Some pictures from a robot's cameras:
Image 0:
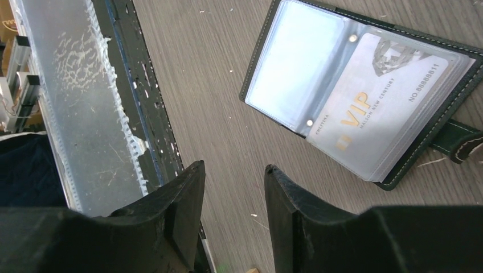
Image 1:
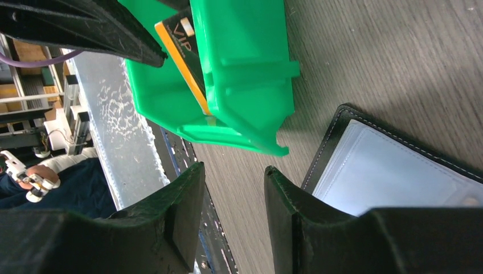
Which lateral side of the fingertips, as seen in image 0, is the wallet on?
right
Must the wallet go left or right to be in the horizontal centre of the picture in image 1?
left
